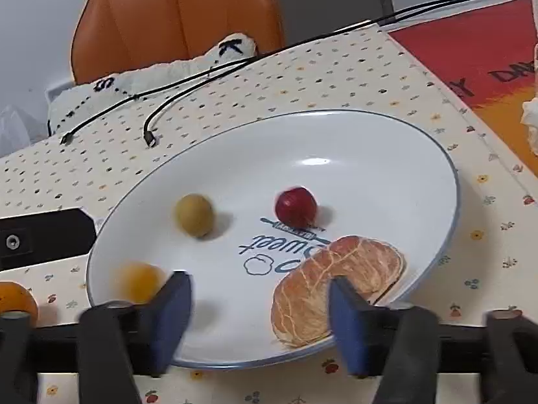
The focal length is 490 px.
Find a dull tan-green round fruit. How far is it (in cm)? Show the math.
Location: (195, 214)
Opposite edges: (194, 194), (194, 237)
Size in the image = 237 − 194 = 43 px
Physical size ≈ 2.6 cm
Distance from the camera = focal length × physical size / size in the image = 490 × 2.6 / 43 = 29.6 cm
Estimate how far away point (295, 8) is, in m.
1.740
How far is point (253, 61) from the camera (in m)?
0.592
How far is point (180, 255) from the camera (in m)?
0.295
